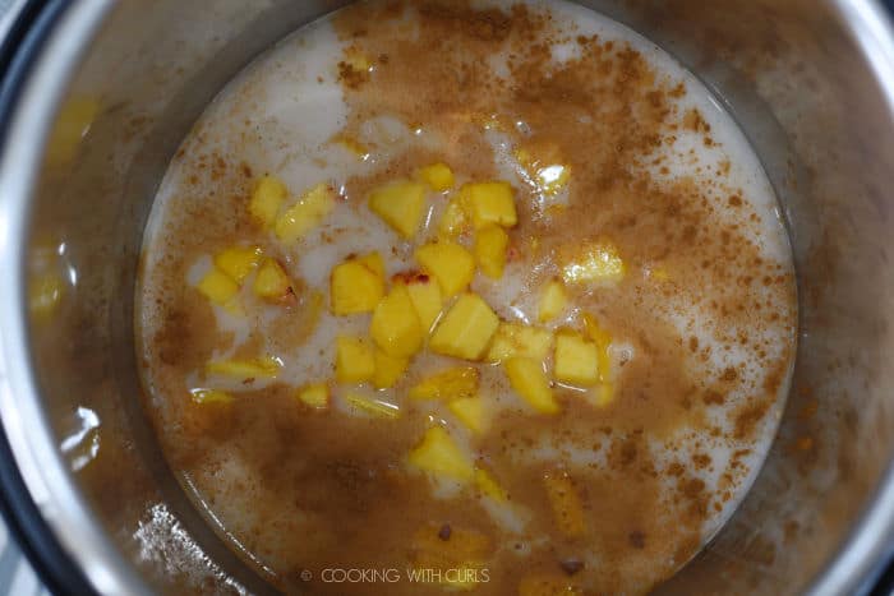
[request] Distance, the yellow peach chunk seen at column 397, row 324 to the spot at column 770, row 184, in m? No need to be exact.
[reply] 0.14 metres.
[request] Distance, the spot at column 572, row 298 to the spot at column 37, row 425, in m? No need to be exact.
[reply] 0.18 metres.
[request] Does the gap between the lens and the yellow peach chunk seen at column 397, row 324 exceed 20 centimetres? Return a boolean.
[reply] True
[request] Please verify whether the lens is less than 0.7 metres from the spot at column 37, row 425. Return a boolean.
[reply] True
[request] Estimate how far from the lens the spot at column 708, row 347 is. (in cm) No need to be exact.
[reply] 41 centimetres.
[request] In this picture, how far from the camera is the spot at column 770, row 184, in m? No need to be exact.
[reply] 0.42 metres.
